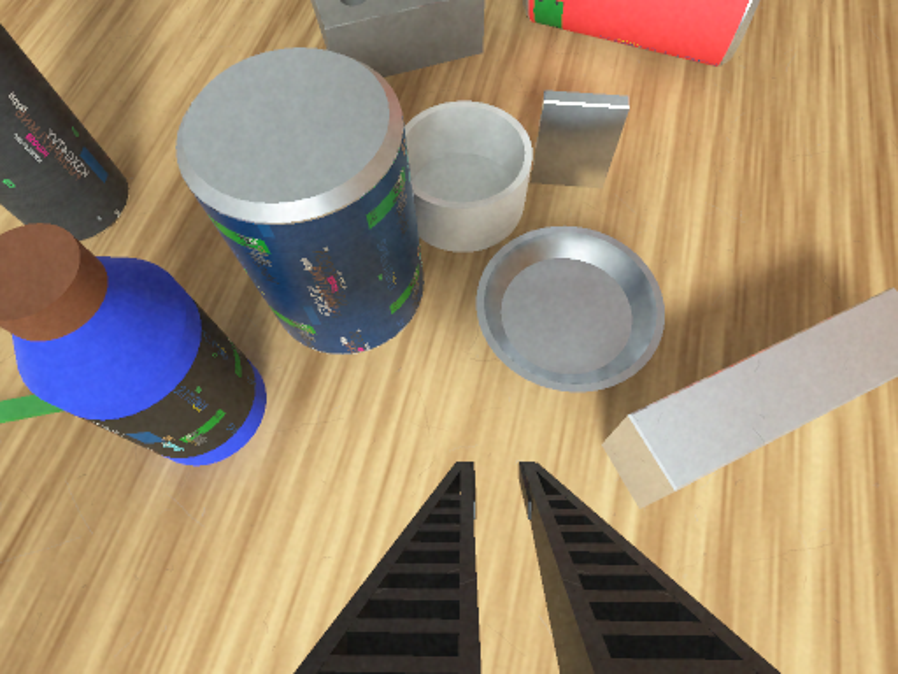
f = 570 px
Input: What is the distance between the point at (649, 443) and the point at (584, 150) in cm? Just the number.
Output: 15.1
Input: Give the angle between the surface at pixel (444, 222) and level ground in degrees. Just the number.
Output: 89
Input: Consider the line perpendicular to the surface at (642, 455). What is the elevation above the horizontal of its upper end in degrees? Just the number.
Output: 1
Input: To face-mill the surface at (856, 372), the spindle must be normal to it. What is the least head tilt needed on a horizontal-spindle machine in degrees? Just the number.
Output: 90
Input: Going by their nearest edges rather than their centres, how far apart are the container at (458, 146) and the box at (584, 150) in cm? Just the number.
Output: 0.5
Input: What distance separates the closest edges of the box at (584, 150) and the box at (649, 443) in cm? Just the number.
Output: 11.8
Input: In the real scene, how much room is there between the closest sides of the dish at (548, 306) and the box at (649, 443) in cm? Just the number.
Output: 1.8
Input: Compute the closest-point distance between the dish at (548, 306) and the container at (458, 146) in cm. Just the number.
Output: 0.9
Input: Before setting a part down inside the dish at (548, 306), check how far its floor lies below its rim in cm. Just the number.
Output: 1.0
